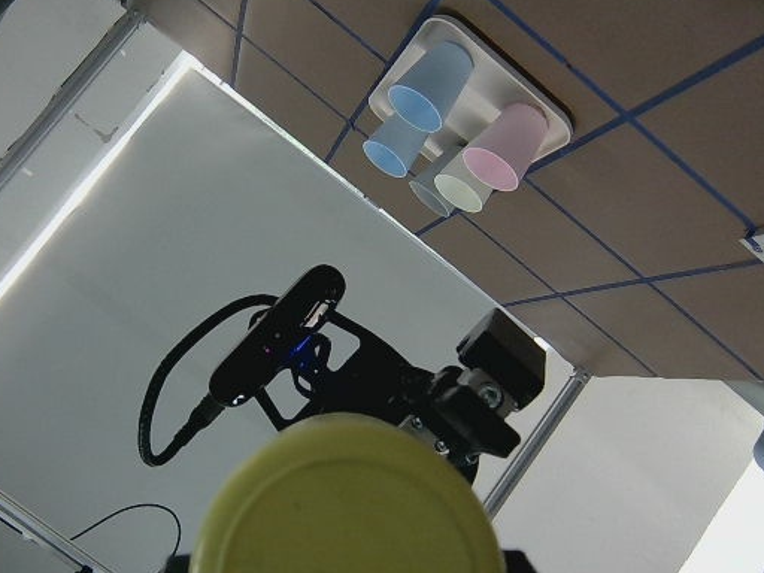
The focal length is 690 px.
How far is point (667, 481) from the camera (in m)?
2.694
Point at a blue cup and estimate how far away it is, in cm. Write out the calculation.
Position in the image: (424, 97)
Opposite edges: (414, 64), (453, 103)
Apparent size = √((453 − 414)² + (103 − 64)²) = 55 px
Actual size ≈ 6.4 cm
Depth = focal length × actual size ÷ apparent size = 690 × 6.4 ÷ 55 = 80.3 cm
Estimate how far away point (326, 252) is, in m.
2.545
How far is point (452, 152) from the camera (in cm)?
100.0
